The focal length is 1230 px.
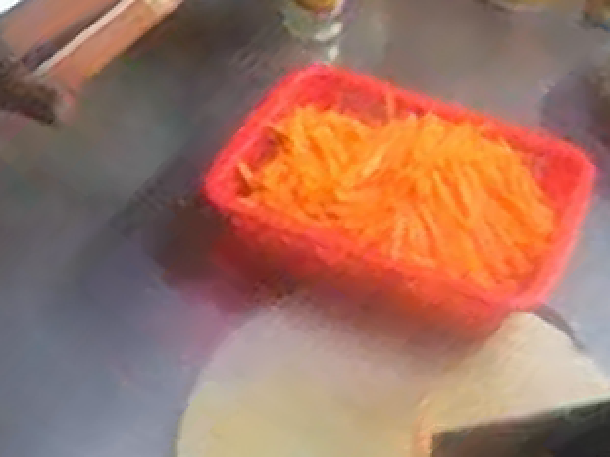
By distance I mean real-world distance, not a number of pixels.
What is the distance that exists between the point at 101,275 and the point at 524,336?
35.7cm

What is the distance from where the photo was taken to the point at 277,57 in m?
1.27

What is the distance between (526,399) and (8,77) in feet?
1.67

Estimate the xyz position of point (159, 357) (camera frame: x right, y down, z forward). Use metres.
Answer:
(-0.123, 0.110, 1.046)

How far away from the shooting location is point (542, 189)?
3.629ft

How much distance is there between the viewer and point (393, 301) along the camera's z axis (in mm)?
1017

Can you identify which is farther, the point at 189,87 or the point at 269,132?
the point at 189,87

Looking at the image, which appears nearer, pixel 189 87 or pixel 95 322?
pixel 95 322

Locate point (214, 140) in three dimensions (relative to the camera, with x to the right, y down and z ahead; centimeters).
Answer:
(-9.5, -9.3, 129.9)

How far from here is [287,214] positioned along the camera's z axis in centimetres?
103.4

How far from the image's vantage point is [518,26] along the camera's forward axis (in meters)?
1.53

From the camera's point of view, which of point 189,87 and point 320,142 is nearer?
point 320,142

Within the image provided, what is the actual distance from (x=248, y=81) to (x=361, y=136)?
22.6cm

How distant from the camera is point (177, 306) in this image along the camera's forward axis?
1.05 m

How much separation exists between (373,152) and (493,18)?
0.54m

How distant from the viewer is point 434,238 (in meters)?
1.01

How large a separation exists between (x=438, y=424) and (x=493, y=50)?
683 millimetres

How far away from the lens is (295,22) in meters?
1.32

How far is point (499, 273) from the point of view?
3.301ft

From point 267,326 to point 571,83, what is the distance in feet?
1.31

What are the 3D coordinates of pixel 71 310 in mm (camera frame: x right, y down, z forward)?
(-195, 69, 1033)
